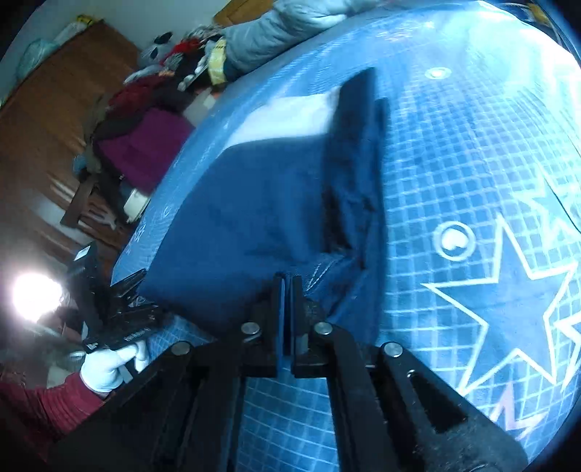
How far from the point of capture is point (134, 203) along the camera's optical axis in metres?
1.016

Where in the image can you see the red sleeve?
(44, 399)

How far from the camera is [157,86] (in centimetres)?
97.5

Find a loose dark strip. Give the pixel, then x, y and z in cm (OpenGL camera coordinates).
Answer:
(360,145), at (6.0, 7.1, -16.7)

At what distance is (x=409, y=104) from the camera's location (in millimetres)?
173

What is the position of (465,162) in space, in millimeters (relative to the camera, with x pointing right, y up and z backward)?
(124, 48, -113)

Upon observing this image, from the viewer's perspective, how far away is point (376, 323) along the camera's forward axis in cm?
11.0

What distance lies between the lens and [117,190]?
3.134 feet

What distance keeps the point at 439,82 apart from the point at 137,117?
1.350m

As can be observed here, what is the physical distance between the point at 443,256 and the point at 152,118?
1421mm

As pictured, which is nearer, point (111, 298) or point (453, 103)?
point (453, 103)

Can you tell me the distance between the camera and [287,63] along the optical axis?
1.918 ft

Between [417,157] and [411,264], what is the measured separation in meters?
0.085

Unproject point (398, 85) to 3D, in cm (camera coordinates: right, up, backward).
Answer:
(13.2, 17.2, -19.8)

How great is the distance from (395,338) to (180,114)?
59.24 inches

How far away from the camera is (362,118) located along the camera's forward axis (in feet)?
0.588

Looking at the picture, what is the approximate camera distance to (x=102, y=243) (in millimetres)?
1169

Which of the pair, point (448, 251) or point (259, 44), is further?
point (259, 44)

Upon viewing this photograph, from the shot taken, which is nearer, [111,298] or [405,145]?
[405,145]

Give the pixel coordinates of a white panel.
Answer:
(291, 116)
